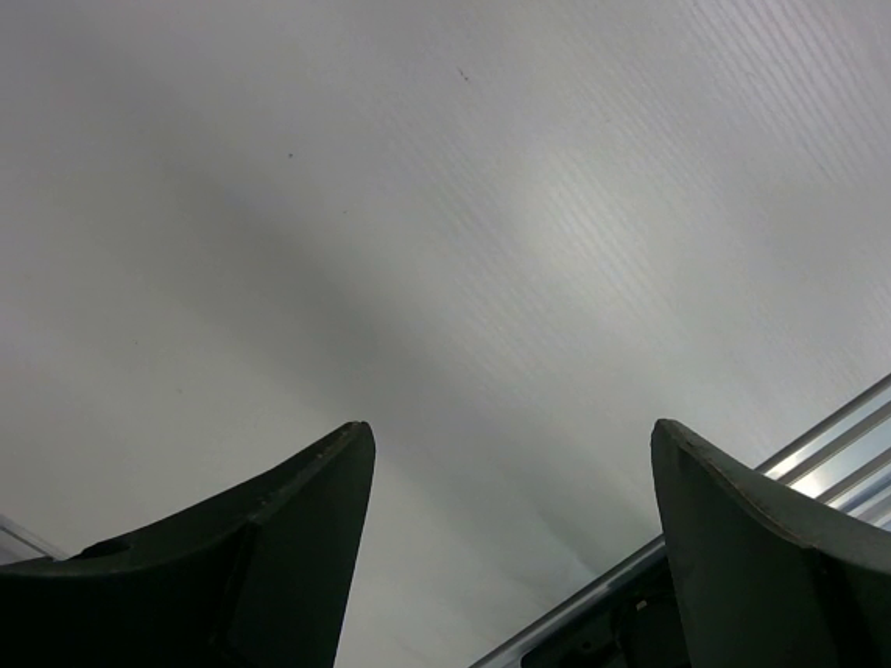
The metal rail at x=888, y=436: how far in front of the fingers, along the direction the hand points (mm)? Roughly is fine.
The metal rail at x=888, y=436: 118mm.
Is the metal rail at x=888, y=436 positioned to the left or right of the gripper in this frame?
I'm going with right.
